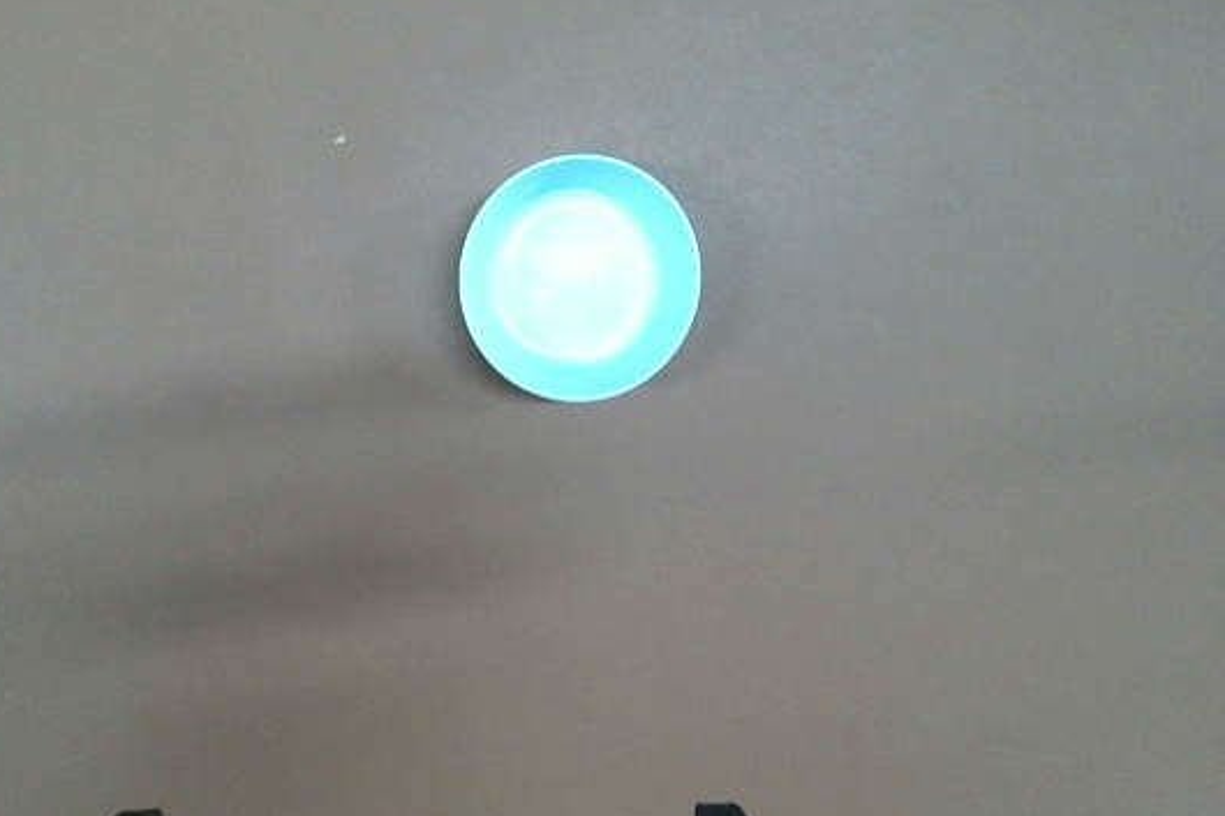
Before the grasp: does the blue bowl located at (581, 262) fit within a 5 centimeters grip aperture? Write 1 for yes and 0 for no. 0
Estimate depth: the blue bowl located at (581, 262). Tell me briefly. From the lens, the blue bowl located at (581, 262) is about 478 millimeters away.
